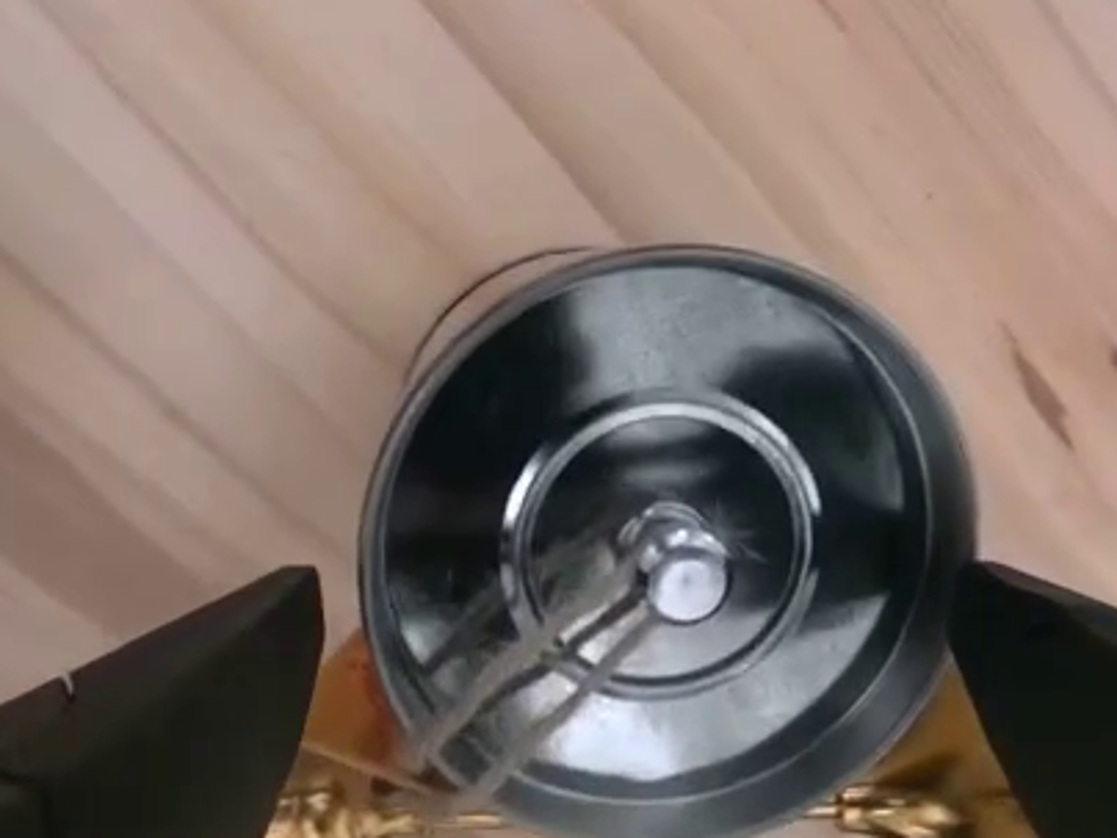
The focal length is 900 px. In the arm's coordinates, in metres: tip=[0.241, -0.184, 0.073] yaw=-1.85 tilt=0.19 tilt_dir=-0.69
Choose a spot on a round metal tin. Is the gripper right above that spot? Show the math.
Round metal tin: at (667, 543)
Spot straight below the gripper: (645, 599)
Offset right in the image ≈ 0.002 m
Offset up in the image ≈ 0.009 m
Image right, in the arm's axes = (cos(yaw), sin(yaw)) = (cos(-1.85), sin(-1.85)) = (-0.276, -0.961)
Image up, in the arm's axes = (-sin(yaw), cos(yaw)) = (0.961, -0.276)
Move = offset right * image right + offset up * image up = 0.002 * (-0.276, -0.961) + 0.009 * (0.961, -0.276) = (0.008, -0.004) m
Target = tip + move = (0.241, -0.184) + (0.008, -0.004) = (0.249, -0.188) m
Distance to move = sqrt(0.008^2 + (-0.004)^2) = 0.009 m
Lined up (within 0.02 m)? 0.009 < 0.02, so yes
